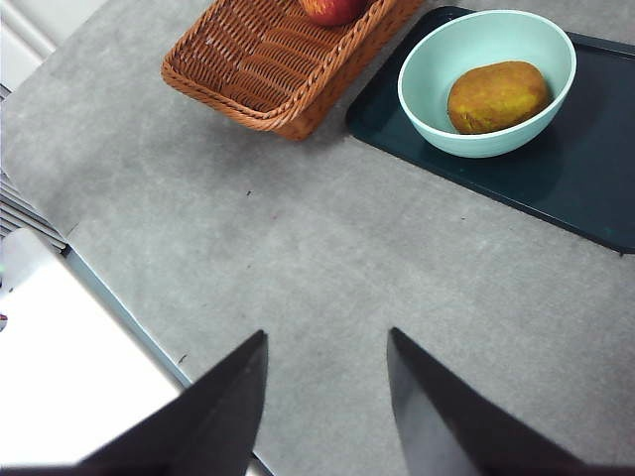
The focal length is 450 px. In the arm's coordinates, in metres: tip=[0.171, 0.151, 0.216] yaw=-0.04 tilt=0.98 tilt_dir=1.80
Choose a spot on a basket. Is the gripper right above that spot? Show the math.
Basket: pixel (252, 59)
Going straight down, the gripper lands at: (439, 439)
Error right in the image ≈ -0.148 m
Error up in the image ≈ 0.385 m
Image right, in the arm's axes = (cos(yaw), sin(yaw)) = (cos(-0.04), sin(-0.04)) = (0.999, -0.040)
Image up, in the arm's axes = (-sin(yaw), cos(yaw)) = (0.040, 0.999)
Move = error right × image right + error up × image up = -0.148 × (0.999, -0.040) + 0.385 × (0.040, 0.999) = (-0.132, 0.391) m
New position = tip + move = (0.171, 0.151) + (-0.132, 0.391) = (0.039, 0.542) m
Length of the move = √((-0.132)² + 0.391²) = 0.413 m
Lined up (within 0.02 m)? 0.413 ≥ 0.02, so no
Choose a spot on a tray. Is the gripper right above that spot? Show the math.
Tray: pixel (570, 178)
Going straight down, the gripper lands at: (439, 439)
Error right in the image ≈ 0.114 m
Error up in the image ≈ 0.166 m
Image right, in the arm's axes = (cos(yaw), sin(yaw)) = (cos(-0.04), sin(-0.04)) = (0.999, -0.040)
Image up, in the arm's axes = (-sin(yaw), cos(yaw)) = (0.040, 0.999)
Move = error right × image right + error up × image up = 0.114 × (0.999, -0.040) + 0.166 × (0.040, 0.999) = (0.121, 0.161) m
New position = tip + move = (0.171, 0.151) + (0.121, 0.161) = (0.292, 0.312) m
Length of the move = √(0.121² + 0.161²) = 0.201 m
Lined up (within 0.02 m)? 0.201 ≥ 0.02, so no
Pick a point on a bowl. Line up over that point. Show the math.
Bowl: pixel (488, 37)
Going straight down, the gripper lands at: (439, 439)
Error right in the image ≈ 0.083 m
Error up in the image ≈ 0.282 m
Image right, in the arm's axes = (cos(yaw), sin(yaw)) = (cos(-0.04), sin(-0.04)) = (0.999, -0.040)
Image up, in the arm's axes = (-sin(yaw), cos(yaw)) = (0.040, 0.999)
Move = error right × image right + error up × image up = 0.083 × (0.999, -0.040) + 0.282 × (0.040, 0.999) = (0.094, 0.278) m
New position = tip + move = (0.171, 0.151) + (0.094, 0.278) = (0.265, 0.429) m
Length of the move = √(0.094² + 0.278²) = 0.293 m
Lined up before moving (within 0.02 m)? 0.293 ≥ 0.02, so no
